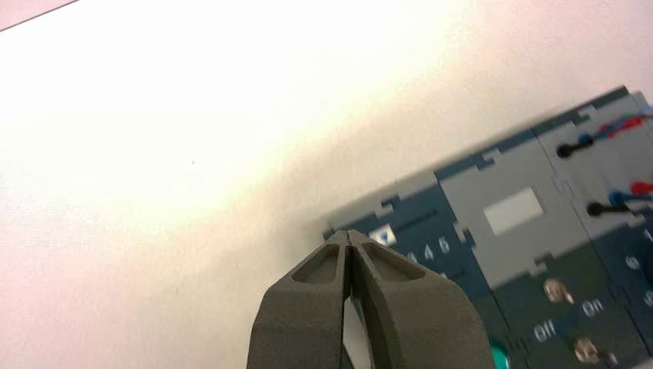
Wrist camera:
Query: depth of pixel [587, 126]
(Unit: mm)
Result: Roughly 298 millimetres.
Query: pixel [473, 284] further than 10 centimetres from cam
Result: Yes.
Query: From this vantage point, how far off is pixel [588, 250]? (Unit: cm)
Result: The camera is 28.4 centimetres from pixel [588, 250].
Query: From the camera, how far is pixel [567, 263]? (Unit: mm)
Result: The camera is 282 millimetres from pixel [567, 263].
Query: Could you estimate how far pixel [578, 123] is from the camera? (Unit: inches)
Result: Maybe 11.7 inches.
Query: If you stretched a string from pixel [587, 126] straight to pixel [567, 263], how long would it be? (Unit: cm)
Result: I get 12.5 centimetres.
